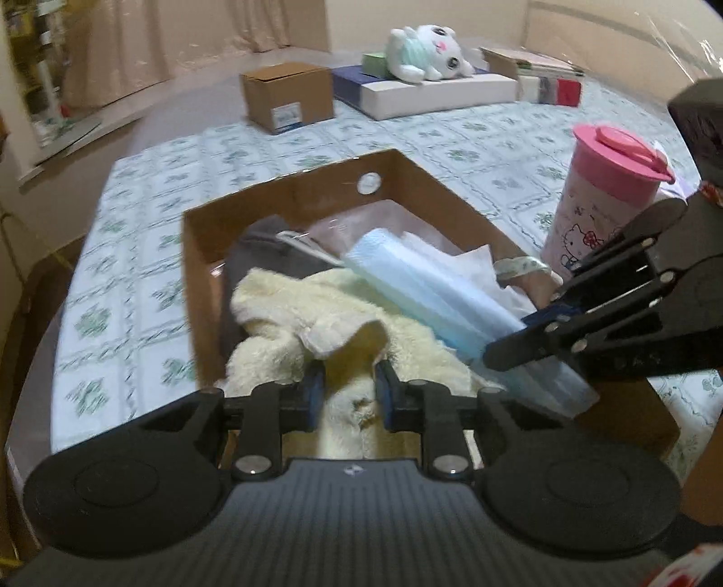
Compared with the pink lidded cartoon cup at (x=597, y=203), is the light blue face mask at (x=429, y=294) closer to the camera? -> yes
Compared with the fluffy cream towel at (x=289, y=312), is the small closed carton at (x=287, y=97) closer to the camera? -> no
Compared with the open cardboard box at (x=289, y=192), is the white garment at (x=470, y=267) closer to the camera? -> yes
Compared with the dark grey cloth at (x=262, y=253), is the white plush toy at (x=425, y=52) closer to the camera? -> no
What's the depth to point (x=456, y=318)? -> Depth: 17.7 centimeters.
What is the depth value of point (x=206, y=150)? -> The depth is 51.5 centimeters.
